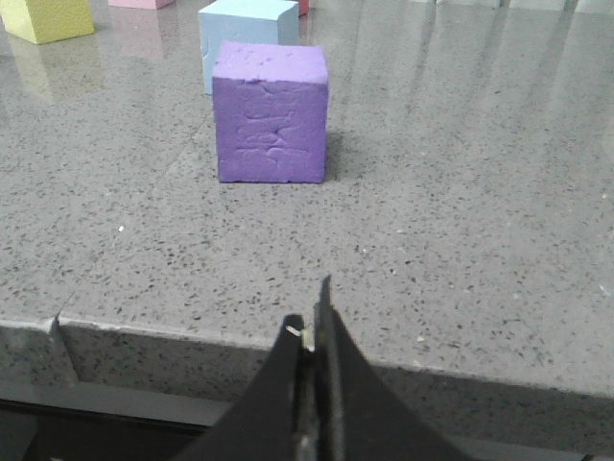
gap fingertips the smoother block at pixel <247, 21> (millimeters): 275
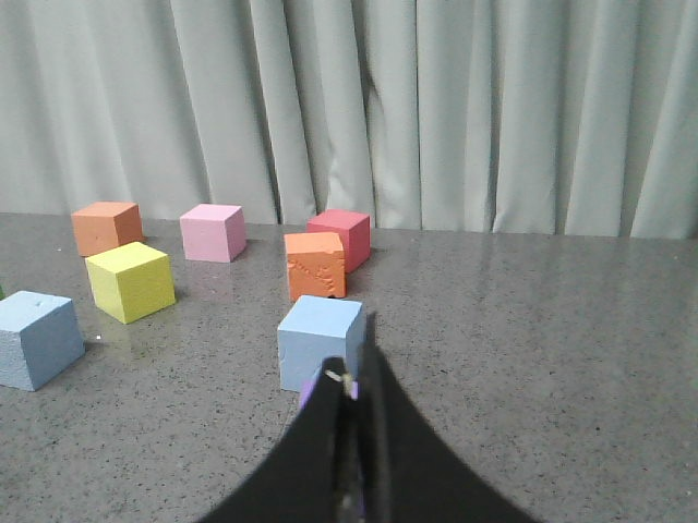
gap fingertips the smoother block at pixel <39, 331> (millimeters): 436
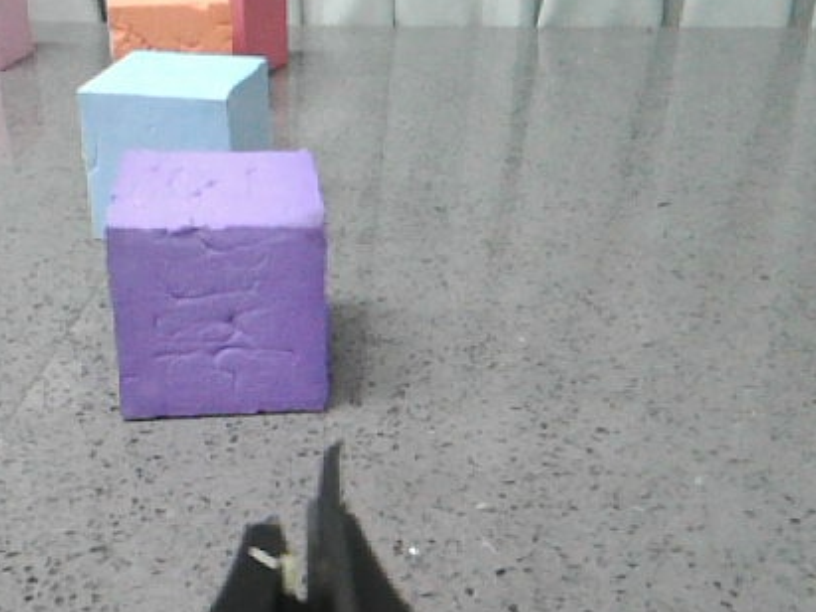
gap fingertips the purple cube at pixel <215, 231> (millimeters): 150
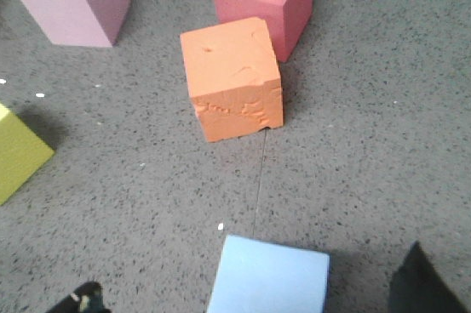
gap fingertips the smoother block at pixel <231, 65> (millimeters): 209
